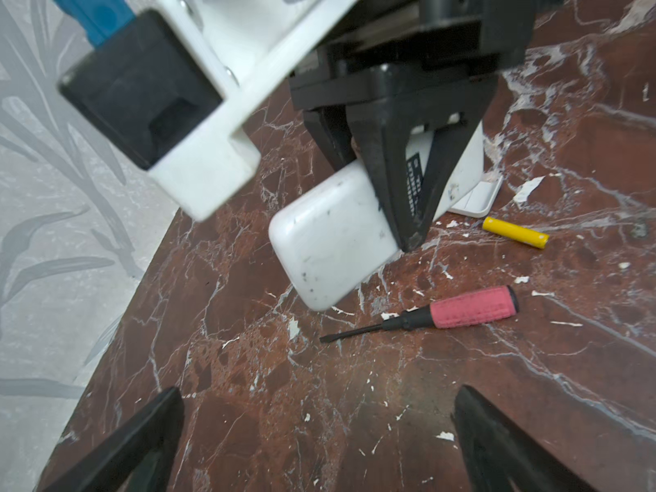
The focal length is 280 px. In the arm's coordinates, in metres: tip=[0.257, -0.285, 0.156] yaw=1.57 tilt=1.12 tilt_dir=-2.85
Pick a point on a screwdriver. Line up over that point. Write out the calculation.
Screwdriver: at (488, 304)
Where the gripper would land: (422, 419)
Error right in the image ~ 0.063 m
Error up in the image ~ 0.061 m
Image right, in the arm's axes = (cos(yaw), sin(yaw)) = (cos(1.57), sin(1.57)) = (0.001, 1.000)
Image up, in the arm's axes = (-sin(yaw), cos(yaw)) = (-1.000, 0.001)
Move = error right * image right + error up * image up = 0.063 * (0.001, 1.000) + 0.061 * (-1.000, 0.001) = (-0.061, 0.063) m
Goal = tip + move = (0.257, -0.285) + (-0.061, 0.063) = (0.196, -0.222) m
Length of the move = sqrt((-0.061)**2 + 0.063**2) = 0.088 m
Lined up already (within 0.02 m)? 0.088 >= 0.02, so no
